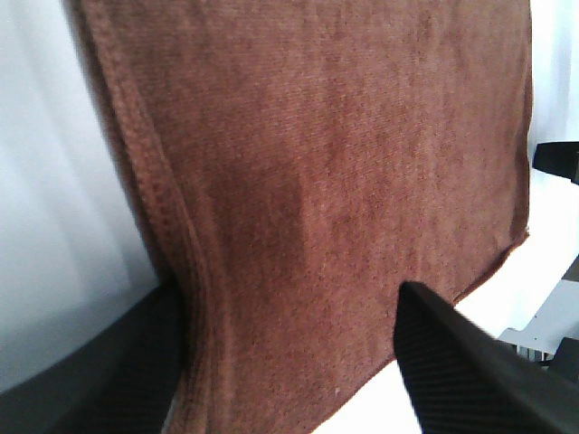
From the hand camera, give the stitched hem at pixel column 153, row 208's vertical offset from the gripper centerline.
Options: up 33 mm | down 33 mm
up 33 mm
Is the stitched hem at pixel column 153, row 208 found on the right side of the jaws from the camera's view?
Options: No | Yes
No
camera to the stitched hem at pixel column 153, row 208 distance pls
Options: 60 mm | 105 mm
105 mm
